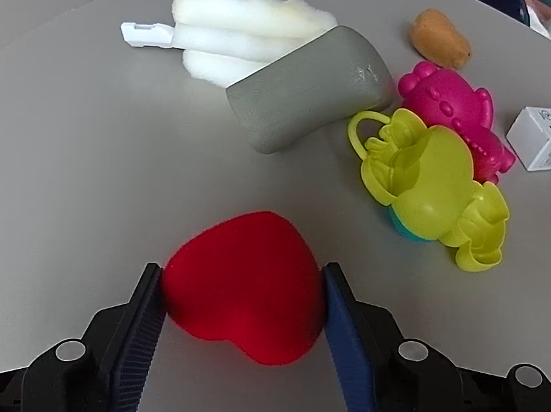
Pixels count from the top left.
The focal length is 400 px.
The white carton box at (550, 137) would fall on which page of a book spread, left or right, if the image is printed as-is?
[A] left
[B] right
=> B
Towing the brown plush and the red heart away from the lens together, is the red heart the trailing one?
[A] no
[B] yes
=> B
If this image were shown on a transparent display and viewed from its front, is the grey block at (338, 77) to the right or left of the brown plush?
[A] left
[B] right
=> A
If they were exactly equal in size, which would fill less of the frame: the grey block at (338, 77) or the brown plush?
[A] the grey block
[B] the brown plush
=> B
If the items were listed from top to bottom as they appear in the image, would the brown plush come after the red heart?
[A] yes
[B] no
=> B
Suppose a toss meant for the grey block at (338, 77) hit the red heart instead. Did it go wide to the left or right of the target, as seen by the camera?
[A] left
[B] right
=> A
